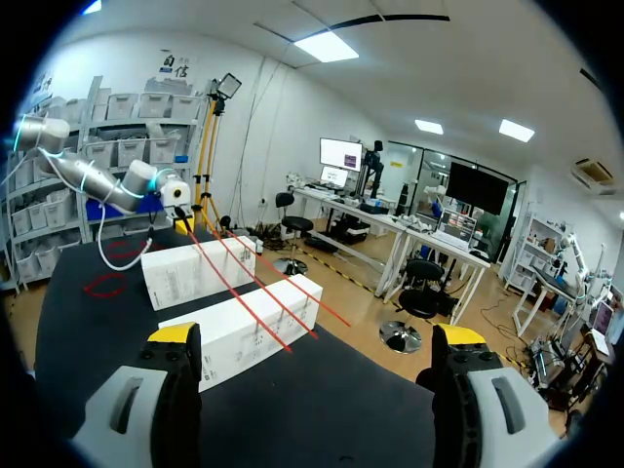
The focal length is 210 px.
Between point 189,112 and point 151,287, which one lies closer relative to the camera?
point 151,287

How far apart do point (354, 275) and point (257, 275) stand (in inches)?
42.25

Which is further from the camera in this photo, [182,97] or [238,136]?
[238,136]

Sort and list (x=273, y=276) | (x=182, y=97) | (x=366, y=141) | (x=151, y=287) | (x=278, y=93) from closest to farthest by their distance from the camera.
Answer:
(x=151, y=287) < (x=182, y=97) < (x=273, y=276) < (x=278, y=93) < (x=366, y=141)

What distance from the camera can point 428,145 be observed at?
4600 mm

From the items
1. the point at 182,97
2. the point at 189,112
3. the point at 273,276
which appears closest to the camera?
the point at 182,97

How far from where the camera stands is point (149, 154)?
116.8cm

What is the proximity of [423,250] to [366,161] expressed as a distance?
1.663m

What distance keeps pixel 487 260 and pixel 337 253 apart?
6.273 feet

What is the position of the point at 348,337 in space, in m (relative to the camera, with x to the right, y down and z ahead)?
(0.230, 0.735, 1.383)

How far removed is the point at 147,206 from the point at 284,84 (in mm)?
2504

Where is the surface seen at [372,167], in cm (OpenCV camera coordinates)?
(89.6, -114.4, 310.2)

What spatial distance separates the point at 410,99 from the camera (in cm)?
264.9

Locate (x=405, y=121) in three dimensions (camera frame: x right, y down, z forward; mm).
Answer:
(2016, -2683, 3870)

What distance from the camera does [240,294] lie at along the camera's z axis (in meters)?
0.467

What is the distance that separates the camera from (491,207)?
1.389 metres

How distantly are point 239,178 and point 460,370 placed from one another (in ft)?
9.509

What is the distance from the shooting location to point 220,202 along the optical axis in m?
2.493

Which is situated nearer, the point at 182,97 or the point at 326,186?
the point at 182,97

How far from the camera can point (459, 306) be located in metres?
1.940

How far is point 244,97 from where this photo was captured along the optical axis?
209.6cm

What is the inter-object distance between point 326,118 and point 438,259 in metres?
3.073

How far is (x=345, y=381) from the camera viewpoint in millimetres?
292
